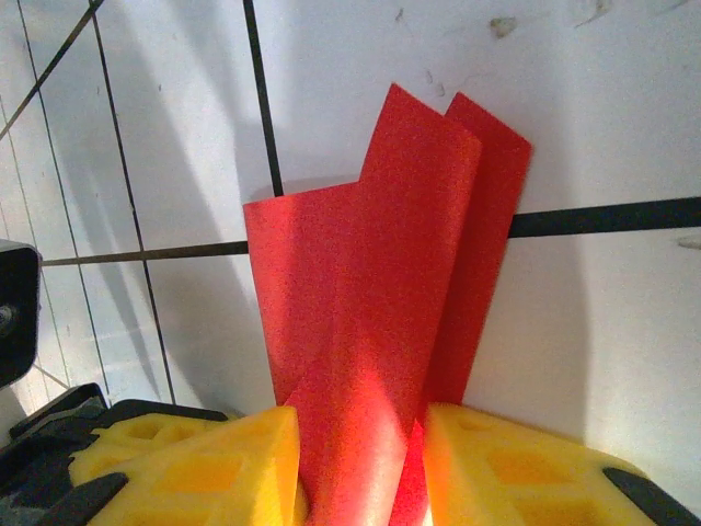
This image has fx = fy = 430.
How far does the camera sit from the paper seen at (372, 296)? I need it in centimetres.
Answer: 8.3
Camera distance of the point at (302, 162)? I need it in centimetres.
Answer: 10.5
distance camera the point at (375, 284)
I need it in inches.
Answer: 3.3
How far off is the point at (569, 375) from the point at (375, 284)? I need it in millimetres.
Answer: 37
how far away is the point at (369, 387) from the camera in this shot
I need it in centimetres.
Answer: 8.7
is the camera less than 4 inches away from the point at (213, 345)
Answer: no
